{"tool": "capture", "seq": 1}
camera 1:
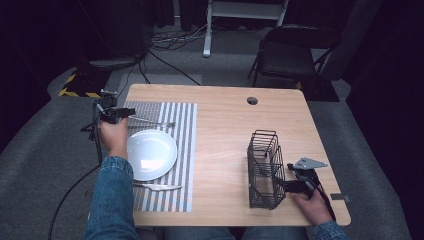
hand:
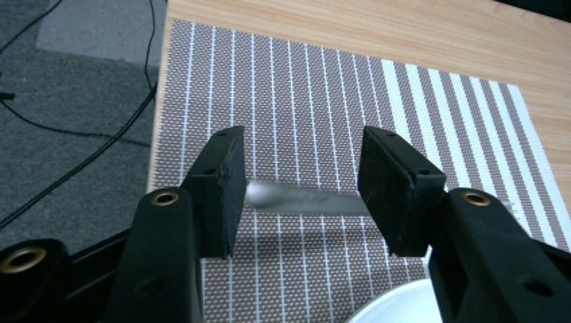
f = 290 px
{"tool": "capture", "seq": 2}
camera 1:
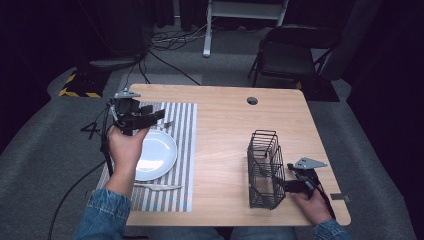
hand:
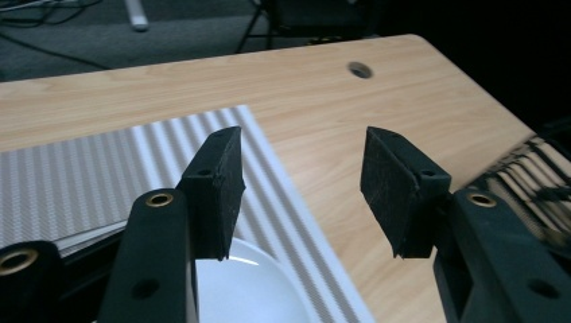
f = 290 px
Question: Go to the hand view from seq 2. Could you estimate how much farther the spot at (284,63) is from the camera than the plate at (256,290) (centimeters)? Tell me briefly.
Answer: Roughly 23.0 cm farther from the camera.

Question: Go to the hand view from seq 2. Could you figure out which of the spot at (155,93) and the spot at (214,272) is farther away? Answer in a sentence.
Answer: The spot at (155,93) is the more distant one.

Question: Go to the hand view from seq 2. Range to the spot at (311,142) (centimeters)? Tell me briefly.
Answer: Roughly 40.2 cm.

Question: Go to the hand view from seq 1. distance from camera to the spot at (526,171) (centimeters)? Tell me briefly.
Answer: 23.5 cm, roughly.

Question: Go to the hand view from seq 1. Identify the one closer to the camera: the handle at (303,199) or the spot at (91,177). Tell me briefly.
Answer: The handle at (303,199).

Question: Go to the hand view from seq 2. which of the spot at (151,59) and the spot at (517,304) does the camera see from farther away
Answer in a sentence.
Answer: My answer is the spot at (151,59).

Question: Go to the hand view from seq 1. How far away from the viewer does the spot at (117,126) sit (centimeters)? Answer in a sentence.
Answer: It's roughly 85.5 cm from the lens.

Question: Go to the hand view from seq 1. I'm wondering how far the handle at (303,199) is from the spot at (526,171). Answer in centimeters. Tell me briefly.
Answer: roughly 19.7 cm

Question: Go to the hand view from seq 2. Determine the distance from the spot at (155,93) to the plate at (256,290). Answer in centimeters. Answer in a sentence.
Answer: That's roughly 28.7 cm.

